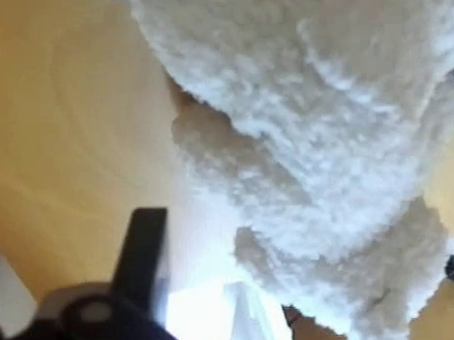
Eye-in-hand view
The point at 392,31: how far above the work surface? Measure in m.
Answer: About 0.072 m
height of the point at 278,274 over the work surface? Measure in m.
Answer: About 0.060 m
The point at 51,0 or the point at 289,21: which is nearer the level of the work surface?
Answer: The point at 51,0
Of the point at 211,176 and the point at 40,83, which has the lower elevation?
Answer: The point at 40,83
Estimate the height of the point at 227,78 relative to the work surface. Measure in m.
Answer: About 0.066 m
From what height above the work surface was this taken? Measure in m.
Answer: About 0.221 m
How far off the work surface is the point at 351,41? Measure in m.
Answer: About 0.076 m
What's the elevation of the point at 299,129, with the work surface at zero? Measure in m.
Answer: About 0.079 m
